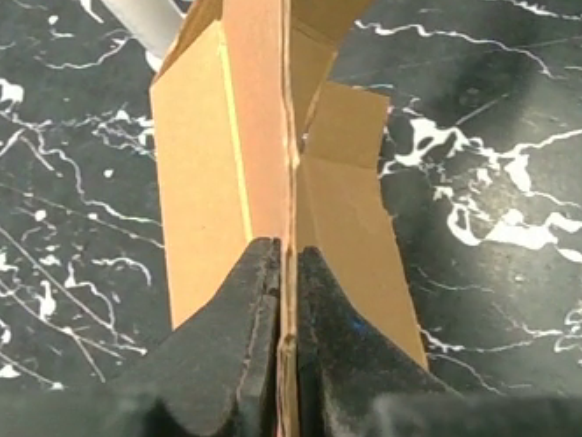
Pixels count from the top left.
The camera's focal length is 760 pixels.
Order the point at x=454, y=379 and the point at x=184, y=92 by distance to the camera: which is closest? the point at x=184, y=92
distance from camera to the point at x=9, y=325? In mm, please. 437 mm
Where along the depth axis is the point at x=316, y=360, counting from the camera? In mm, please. 88 mm
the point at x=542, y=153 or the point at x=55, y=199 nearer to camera the point at x=542, y=153
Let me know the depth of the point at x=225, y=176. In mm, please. 256 mm
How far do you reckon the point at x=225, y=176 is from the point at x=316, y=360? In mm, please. 173 mm
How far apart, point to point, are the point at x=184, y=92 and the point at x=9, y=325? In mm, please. 217 mm
